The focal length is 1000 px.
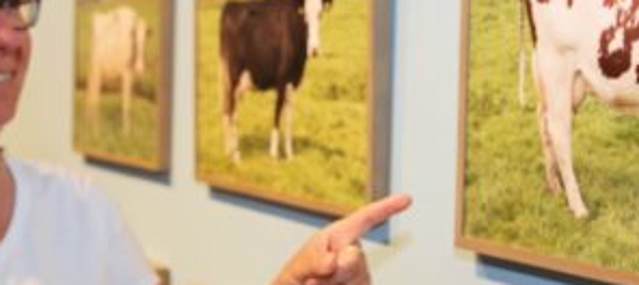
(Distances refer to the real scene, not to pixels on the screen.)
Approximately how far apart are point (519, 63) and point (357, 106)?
0.87 ft

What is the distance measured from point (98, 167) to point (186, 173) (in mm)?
404

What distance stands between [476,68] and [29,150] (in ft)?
5.08

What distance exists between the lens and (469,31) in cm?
99

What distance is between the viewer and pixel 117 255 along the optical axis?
1.19m

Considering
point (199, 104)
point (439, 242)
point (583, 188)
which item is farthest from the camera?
point (199, 104)

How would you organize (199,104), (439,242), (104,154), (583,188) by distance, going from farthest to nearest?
1. (104,154)
2. (199,104)
3. (439,242)
4. (583,188)

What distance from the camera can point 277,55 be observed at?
1.32 m

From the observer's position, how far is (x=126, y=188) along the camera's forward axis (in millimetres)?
1840

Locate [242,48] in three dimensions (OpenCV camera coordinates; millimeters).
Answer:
(-104, -129, 1390)

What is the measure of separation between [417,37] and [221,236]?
560mm

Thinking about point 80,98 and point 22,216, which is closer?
point 22,216

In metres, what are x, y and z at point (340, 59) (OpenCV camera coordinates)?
(0.02, -0.10, 1.19)

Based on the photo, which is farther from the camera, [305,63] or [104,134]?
[104,134]

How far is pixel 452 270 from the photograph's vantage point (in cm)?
106

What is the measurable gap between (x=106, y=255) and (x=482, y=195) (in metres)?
0.45

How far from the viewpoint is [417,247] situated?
1109 mm

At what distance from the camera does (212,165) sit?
150 cm

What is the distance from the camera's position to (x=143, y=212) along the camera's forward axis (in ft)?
5.85

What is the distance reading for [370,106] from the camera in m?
1.13

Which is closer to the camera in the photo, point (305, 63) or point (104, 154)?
point (305, 63)

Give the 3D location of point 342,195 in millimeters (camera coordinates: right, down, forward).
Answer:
(27, 63, 1192)

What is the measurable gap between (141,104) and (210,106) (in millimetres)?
255
